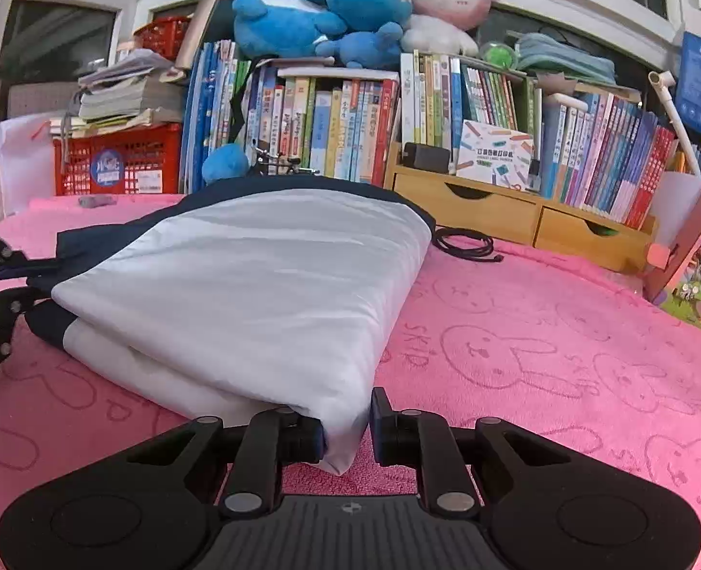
How far off is the surface at x=411, y=314 from the surface at x=247, y=86?
(1) 50.2 centimeters (2) 30.6 centimeters (3) 11.4 centimeters (4) 18.6 centimeters
(1)
Figure out the depth difference between the surface at x=411, y=314 and the closer surface at x=254, y=349
(1) 15.0 centimeters (2) 3.6 centimeters (3) 7.4 centimeters (4) 30.4 centimeters
(1)
What's the distance from my viewpoint to the surface at x=287, y=381?
(1) 32.7 centimeters (2) 11.8 centimeters (3) 23.2 centimeters (4) 16.5 centimeters
(2)
how far away is the surface at x=247, y=86 from the camera in this shot
(1) 83.6 centimeters (2) 34.5 centimeters (3) 22.1 centimeters (4) 53.7 centimeters
(4)
